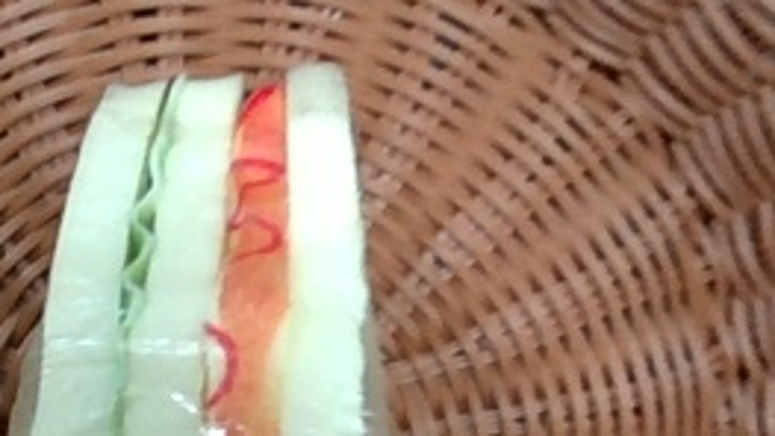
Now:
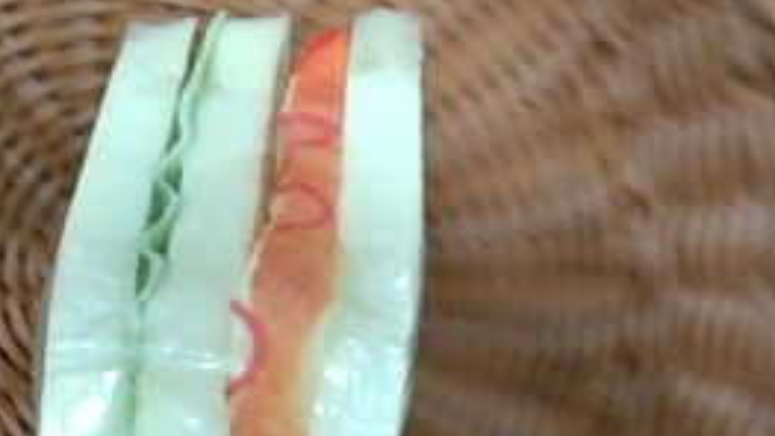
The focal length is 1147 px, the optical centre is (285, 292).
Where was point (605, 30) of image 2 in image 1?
[706, 197]
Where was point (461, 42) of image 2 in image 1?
[562, 210]
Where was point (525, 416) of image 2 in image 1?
out of view
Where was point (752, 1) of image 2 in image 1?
out of view
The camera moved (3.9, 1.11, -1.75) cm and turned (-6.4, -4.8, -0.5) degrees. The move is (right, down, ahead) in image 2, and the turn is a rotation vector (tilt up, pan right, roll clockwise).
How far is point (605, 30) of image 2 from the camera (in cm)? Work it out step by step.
Match in image 1: (706, 197)
Lens distortion: small
With the camera's turn undone = (706, 197) rotated by (6.4, 4.8, 0.5) degrees = (828, 65)
Parallax in x = 828 - 605 = 223 px
Pixels from centre = 828 - 285 = 543 px
Depth = (focal length * move right - pixels from centre * move ahead) / parallax = (1147 * 3.9 - 543 * (-1.75)) / 223 = (4473.3 - (-950.25)) / 223 = 5423.55 / 223 = 24.3 cm
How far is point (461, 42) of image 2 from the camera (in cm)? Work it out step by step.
Match in image 1: (562, 210)
Lens distortion: small
With the camera's turn undone = (562, 210) rotated by (6.4, 4.8, 0.5) degrees = (672, 79)
Parallax in x = 672 - 461 = 211 px
Pixels from centre = 672 - 285 = 387 px
Depth = (focal length * move right - pixels from centre * move ahead) / parallax = (1147 * 3.9 - 387 * (-1.75)) / 211 = (4473.3 - (-677.25)) / 211 = 5150.55 / 211 = 24.4 cm
